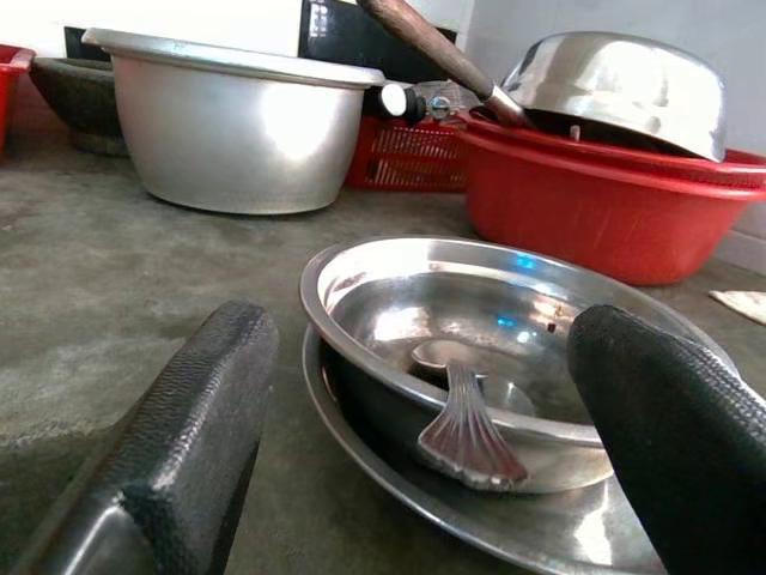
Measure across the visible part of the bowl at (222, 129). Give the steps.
Actual size ~ 12.4 cm
Opposite edges: (210, 210), (234, 50)
Size in the image = sqrt((234 - 210)**2 + (210 - 50)**2) = 162 px
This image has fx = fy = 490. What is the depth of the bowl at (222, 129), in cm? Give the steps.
Distance = focal length * actual size / size in the image = 490 * 12.4 / 162 = 37.5 cm
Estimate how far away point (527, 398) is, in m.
0.216
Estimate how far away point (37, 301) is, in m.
0.237
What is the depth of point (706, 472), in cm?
6.4
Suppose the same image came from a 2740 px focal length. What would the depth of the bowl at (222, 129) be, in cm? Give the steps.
Distance = focal length * actual size / size in the image = 2740 * 12.4 / 162 = 209.7 cm
